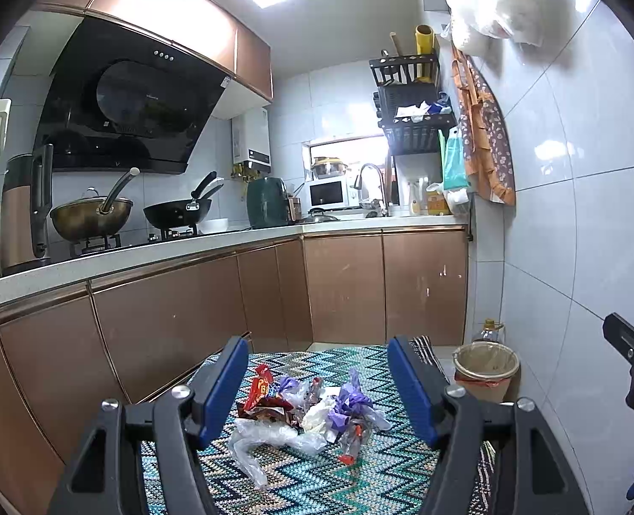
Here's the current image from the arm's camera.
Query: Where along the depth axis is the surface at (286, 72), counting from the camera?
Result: 182.3 cm
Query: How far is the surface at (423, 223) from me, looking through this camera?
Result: 122.1 cm
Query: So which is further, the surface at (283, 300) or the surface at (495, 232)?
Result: The surface at (283, 300)
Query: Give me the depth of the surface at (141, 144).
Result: 91.1 cm
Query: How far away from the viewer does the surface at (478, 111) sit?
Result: 80.1 cm
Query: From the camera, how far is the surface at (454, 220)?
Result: 115.3 cm
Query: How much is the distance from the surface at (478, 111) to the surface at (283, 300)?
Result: 124.1 cm
